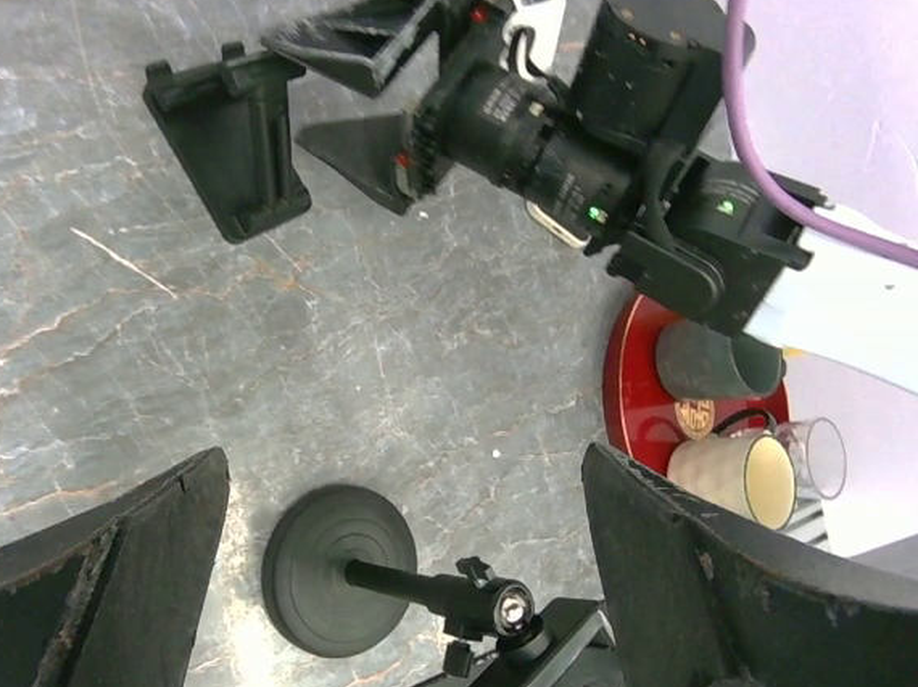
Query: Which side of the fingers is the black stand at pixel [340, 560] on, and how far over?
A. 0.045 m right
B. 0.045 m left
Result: B
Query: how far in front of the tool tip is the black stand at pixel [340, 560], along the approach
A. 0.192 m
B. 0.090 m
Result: B
